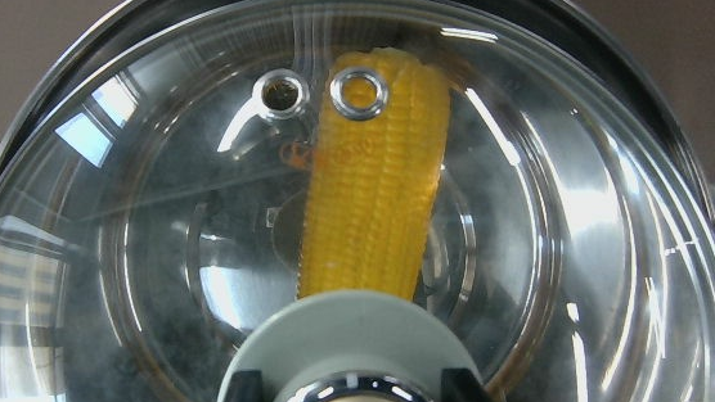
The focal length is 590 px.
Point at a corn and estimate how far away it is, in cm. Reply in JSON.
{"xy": [376, 168], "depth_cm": 21.9}
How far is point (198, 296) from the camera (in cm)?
27.2
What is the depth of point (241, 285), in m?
0.280
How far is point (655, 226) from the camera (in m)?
0.189
